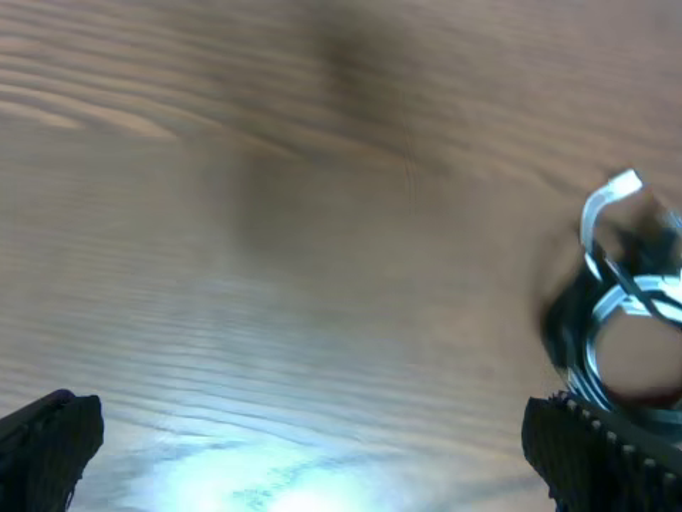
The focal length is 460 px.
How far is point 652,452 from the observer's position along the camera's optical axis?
0.07 meters

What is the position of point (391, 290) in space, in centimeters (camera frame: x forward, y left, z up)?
(29.9, -3.2, -2.2)

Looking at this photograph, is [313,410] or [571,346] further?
[571,346]

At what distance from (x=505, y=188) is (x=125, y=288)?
25.4cm

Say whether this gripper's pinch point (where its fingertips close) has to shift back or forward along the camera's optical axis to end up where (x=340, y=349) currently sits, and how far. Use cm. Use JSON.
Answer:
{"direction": "forward", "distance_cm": 19.6}

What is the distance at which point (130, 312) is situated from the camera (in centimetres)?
27.5

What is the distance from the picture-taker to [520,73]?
0.33 m

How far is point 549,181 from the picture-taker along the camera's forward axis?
1.055ft

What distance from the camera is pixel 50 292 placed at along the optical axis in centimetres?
26.9

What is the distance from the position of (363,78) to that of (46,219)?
8.70 inches

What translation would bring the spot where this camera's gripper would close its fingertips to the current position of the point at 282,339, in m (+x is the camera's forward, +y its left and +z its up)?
(0.191, 0.031, -0.018)

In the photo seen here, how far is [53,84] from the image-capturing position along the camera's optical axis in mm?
281

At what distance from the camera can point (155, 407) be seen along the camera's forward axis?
0.27m

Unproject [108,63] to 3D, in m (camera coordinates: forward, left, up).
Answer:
(0.287, 0.149, 0.124)

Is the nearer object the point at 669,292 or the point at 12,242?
the point at 12,242

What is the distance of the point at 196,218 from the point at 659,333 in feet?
1.04

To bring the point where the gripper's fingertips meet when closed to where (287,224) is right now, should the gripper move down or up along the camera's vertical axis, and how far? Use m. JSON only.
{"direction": "up", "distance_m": 0.054}

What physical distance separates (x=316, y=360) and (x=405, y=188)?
125mm

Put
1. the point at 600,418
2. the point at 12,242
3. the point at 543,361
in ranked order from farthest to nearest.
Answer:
the point at 543,361
the point at 12,242
the point at 600,418

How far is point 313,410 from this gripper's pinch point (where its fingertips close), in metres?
0.20

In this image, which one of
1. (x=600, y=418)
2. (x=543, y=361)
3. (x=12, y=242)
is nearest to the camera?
(x=600, y=418)

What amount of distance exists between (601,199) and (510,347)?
0.12m

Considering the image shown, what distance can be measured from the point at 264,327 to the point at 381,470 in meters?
0.11

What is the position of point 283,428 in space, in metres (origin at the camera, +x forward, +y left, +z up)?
(0.281, 0.036, -0.106)

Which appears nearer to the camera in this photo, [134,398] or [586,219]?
[134,398]

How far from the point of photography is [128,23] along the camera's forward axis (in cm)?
29.1

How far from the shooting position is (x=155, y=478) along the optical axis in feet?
0.88
